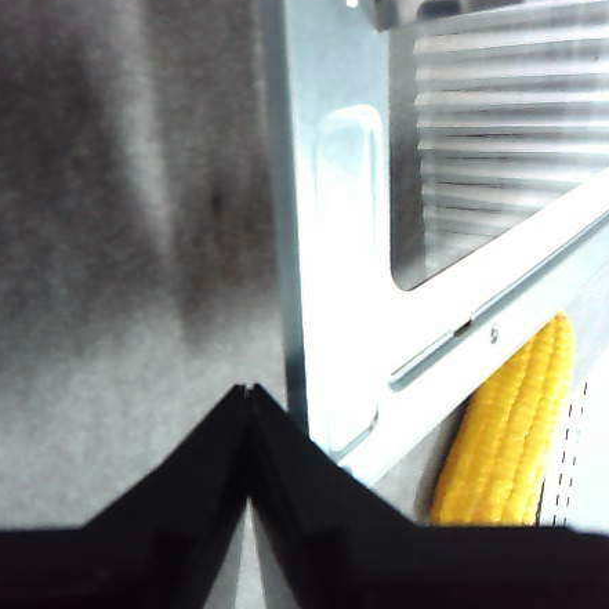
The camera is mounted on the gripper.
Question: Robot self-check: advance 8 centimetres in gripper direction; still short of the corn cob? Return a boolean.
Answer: true

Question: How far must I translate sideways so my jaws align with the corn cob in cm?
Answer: right 11.5 centimetres

